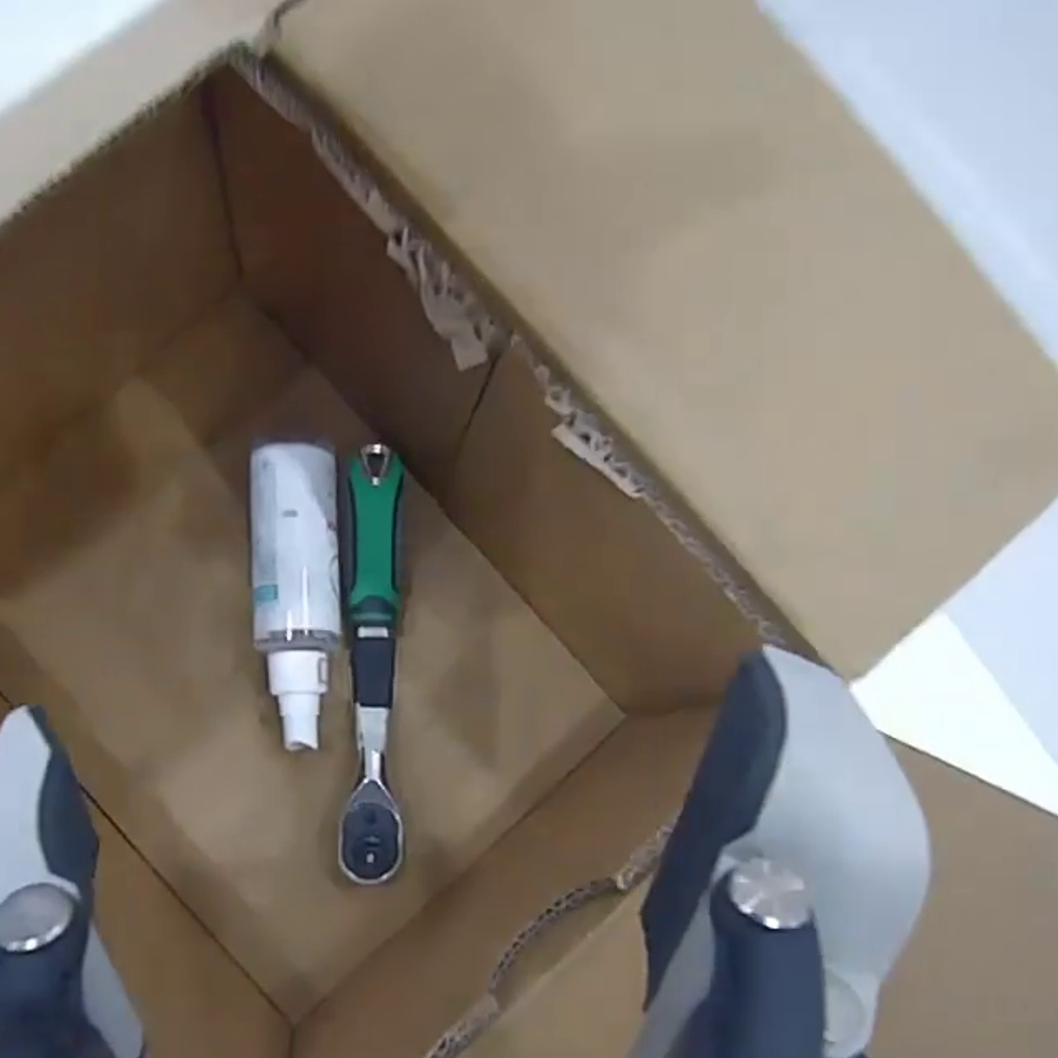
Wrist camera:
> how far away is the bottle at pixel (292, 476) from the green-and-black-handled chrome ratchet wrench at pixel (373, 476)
4.0 centimetres
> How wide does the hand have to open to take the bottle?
3.7 centimetres
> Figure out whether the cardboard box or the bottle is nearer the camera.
the cardboard box
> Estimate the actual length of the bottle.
13.5 centimetres
